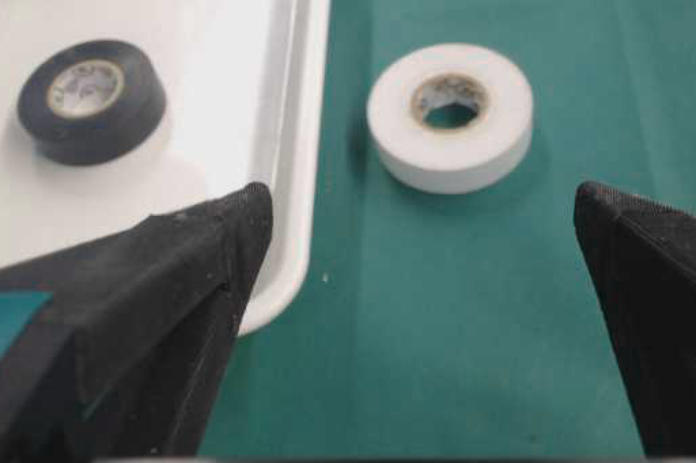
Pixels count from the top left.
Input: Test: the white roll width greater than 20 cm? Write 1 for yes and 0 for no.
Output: 0
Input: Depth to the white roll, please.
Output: 38.6 cm
